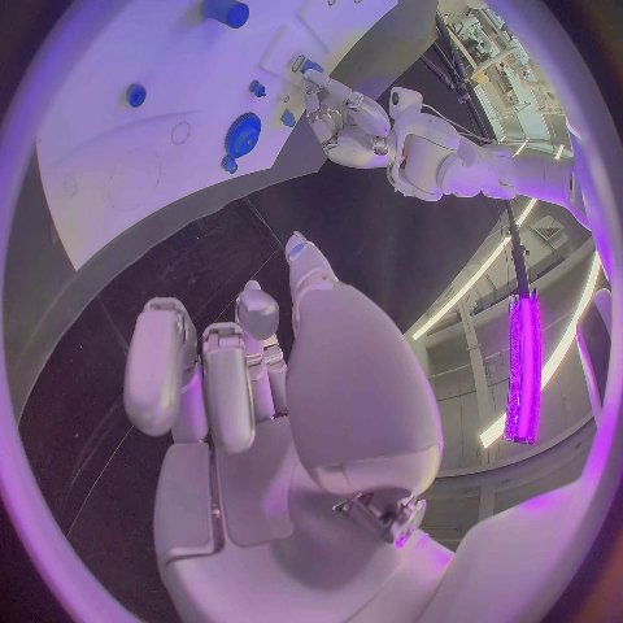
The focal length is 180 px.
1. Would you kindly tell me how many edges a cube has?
Twelve edges
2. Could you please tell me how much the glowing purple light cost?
I can't tell from a photo.
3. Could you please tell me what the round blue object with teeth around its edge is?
A gear
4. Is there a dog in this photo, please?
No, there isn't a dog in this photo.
5. For my depth test, please say which of point column 371, row 291 and the blue gear at column 242, row 133 is the farther object.
point column 371, row 291
6. Next, the distance between point column 262, row 255 and the blue gear at column 242, row 133. Roughly is fine.
about 709 millimeters
